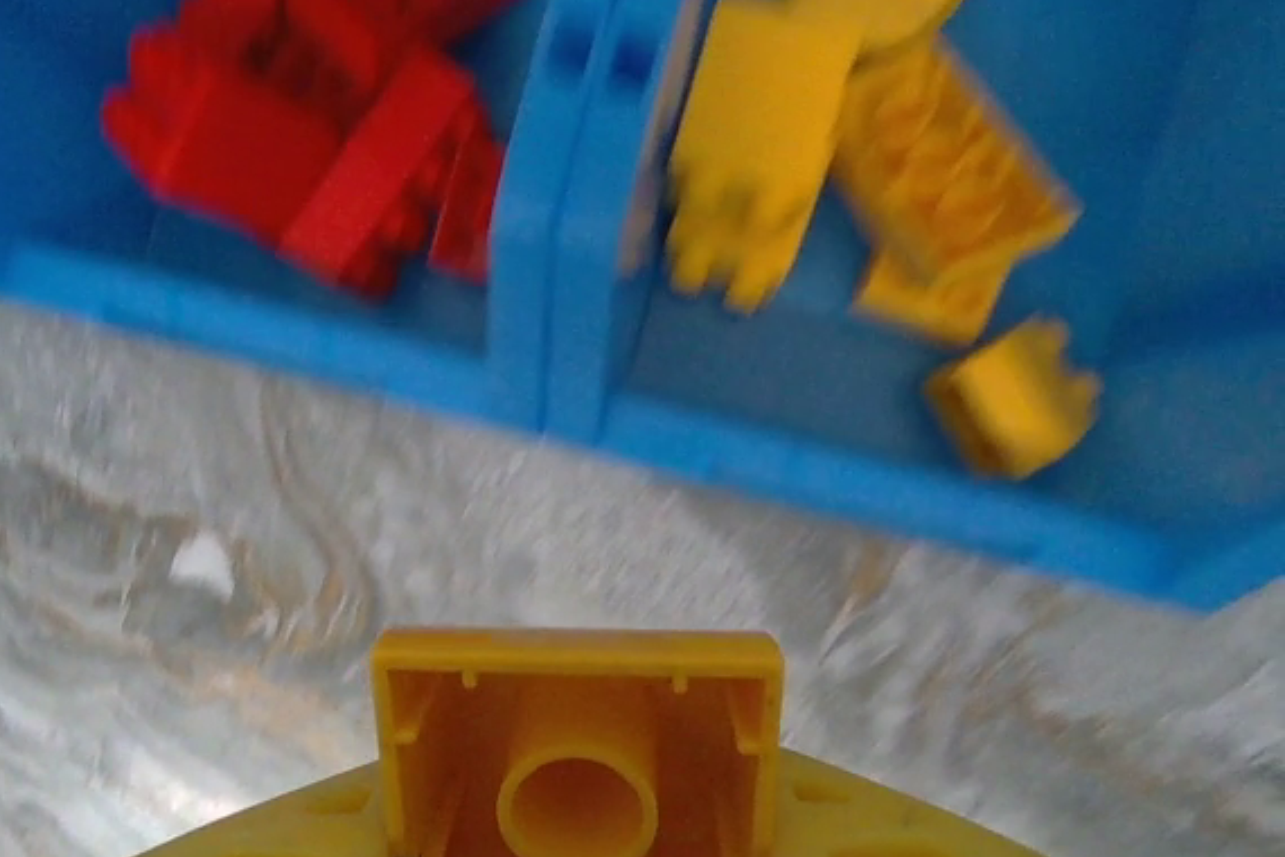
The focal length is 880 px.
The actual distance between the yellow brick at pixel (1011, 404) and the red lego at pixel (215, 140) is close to 20 centimetres.
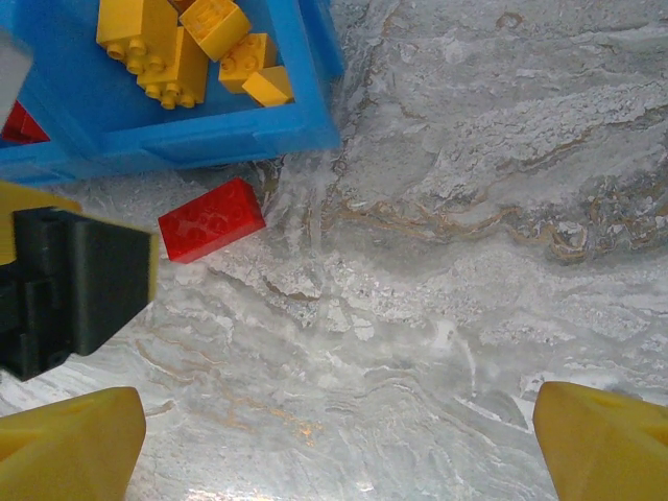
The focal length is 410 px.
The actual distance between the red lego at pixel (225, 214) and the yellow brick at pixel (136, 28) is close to 12 centimetres.
